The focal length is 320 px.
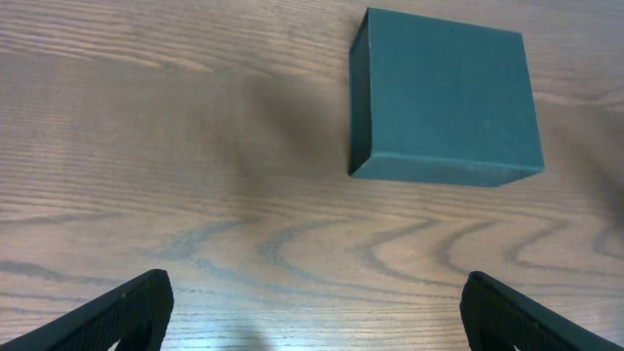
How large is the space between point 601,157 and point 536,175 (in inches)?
4.87

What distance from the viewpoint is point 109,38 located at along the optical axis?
0.378 meters

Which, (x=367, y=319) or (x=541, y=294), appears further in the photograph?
(x=541, y=294)

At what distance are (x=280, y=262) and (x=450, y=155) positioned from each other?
8.37 inches

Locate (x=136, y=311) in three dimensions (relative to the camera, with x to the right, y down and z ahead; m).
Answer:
(-0.045, 0.034, 0.079)

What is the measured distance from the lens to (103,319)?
68 mm

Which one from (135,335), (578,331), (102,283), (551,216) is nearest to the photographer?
(578,331)

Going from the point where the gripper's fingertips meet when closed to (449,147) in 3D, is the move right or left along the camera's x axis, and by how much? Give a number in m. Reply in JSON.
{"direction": "right", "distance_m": 0.141}

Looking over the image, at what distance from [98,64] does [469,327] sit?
442mm

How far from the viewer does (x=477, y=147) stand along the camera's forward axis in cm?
33.2

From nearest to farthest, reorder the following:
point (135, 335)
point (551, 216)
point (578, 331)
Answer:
point (578, 331), point (135, 335), point (551, 216)

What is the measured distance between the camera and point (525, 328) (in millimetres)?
66

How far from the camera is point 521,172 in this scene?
1.142 feet

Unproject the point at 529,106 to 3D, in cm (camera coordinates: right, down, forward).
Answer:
(24.7, -8.0, 35.9)

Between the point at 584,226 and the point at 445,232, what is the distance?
0.211 metres

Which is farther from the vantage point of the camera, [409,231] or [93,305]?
[409,231]

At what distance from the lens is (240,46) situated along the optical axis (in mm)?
407

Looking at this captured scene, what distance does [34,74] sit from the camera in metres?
0.352

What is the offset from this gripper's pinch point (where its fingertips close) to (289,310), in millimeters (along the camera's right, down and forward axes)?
(-26, 108, 239)

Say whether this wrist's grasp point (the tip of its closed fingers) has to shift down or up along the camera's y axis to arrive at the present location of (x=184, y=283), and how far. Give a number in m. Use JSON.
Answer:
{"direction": "down", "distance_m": 0.076}

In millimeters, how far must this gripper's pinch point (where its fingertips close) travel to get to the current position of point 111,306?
51

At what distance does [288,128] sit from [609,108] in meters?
0.511

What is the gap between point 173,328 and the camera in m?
0.311

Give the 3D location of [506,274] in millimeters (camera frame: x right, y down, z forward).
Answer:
(238, 121, 389)

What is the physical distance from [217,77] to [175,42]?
0.071 meters

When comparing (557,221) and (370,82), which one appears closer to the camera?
(370,82)

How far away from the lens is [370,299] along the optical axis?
35.2cm
